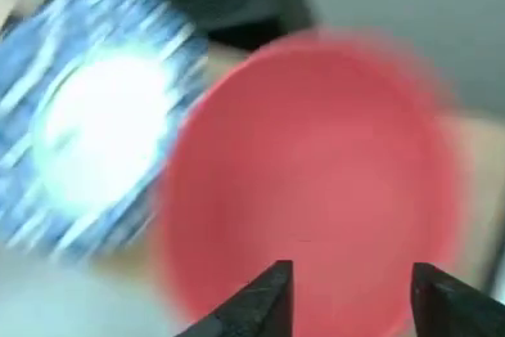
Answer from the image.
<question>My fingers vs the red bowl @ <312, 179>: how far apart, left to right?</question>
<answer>left: 1.1 cm</answer>
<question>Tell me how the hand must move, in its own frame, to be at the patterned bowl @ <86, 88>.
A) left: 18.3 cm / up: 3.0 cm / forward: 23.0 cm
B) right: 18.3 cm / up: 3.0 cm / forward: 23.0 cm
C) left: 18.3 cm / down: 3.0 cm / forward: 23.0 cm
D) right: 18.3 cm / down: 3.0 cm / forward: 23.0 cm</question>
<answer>A) left: 18.3 cm / up: 3.0 cm / forward: 23.0 cm</answer>
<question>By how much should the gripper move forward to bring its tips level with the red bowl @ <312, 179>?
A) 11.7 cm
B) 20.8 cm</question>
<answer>A) 11.7 cm</answer>
